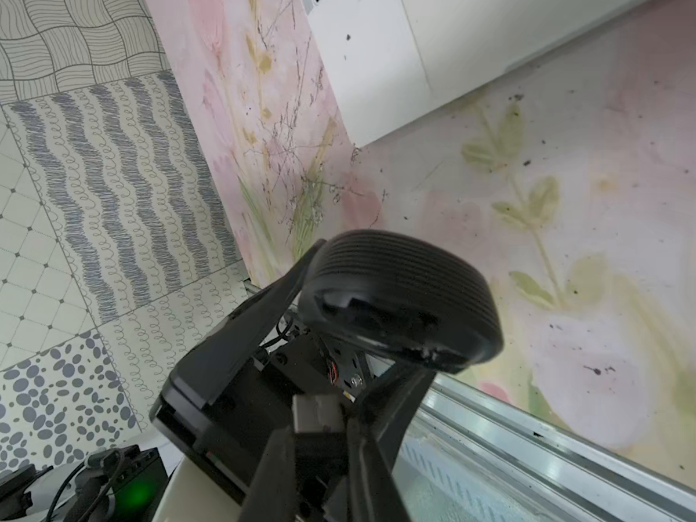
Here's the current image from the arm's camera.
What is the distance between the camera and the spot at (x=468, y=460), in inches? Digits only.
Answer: 13.0
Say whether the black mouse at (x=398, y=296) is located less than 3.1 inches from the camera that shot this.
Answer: no
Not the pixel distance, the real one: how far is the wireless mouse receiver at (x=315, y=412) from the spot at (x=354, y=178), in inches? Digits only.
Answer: 9.1
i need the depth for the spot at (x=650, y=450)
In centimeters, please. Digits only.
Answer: 20.3
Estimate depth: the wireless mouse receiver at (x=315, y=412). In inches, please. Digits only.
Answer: 3.8
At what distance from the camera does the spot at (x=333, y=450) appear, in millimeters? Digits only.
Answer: 92
